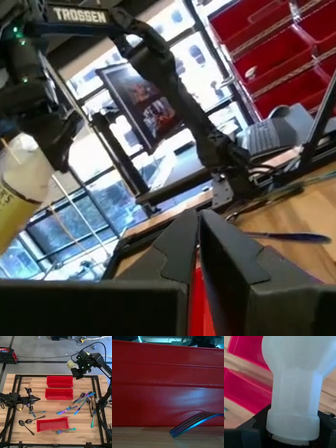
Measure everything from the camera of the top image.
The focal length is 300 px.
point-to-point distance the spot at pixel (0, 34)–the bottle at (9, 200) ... 0.235 m
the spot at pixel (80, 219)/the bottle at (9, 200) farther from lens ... the spot at pixel (80, 219)
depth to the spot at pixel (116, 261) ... 0.772 m
